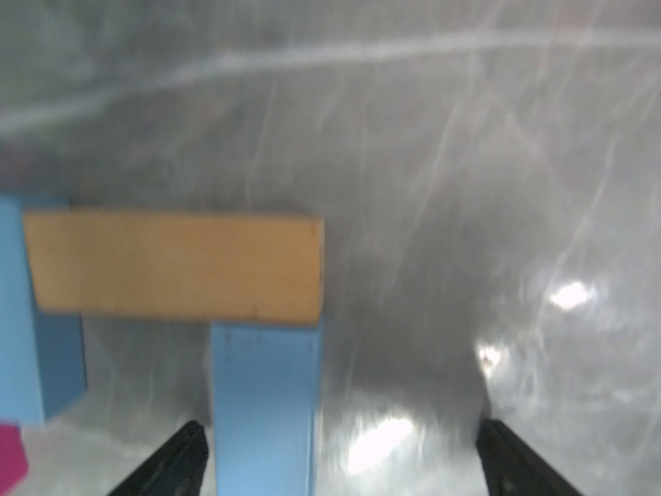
The TCP must translate sideways to align with the light blue block at column 10, row 351, by 3.7 in left.
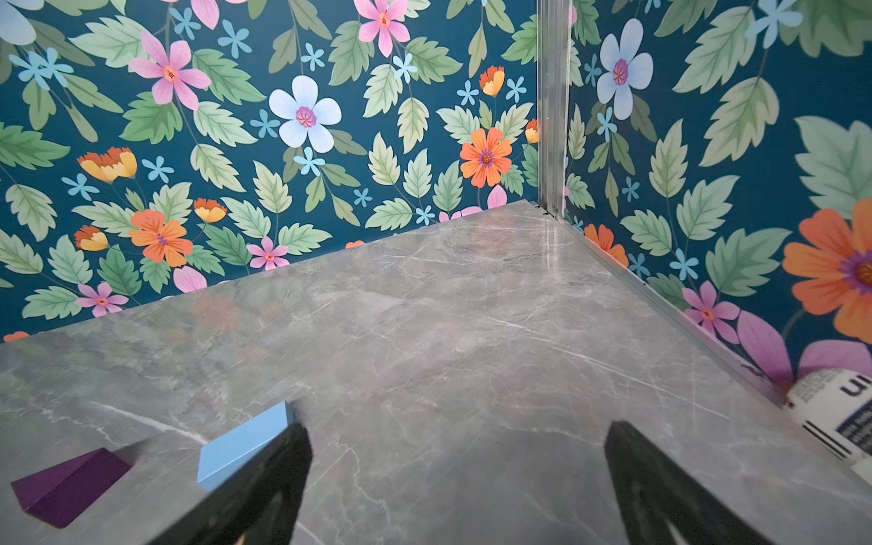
The TCP must translate sideways to align with the blue block at column 225, row 455, by 6.4 in left.
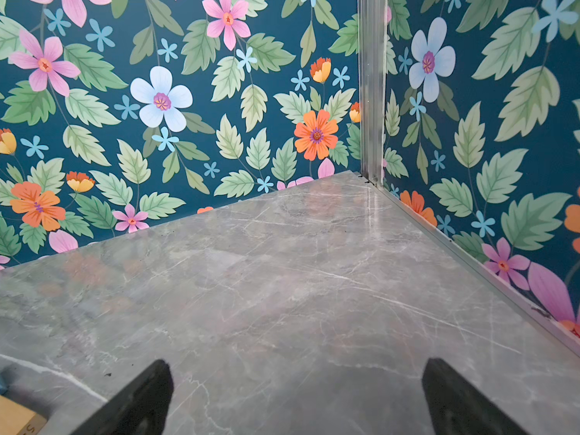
The TCP must translate sideways to align with the tan block at column 2, row 422, by 9.4 in left.
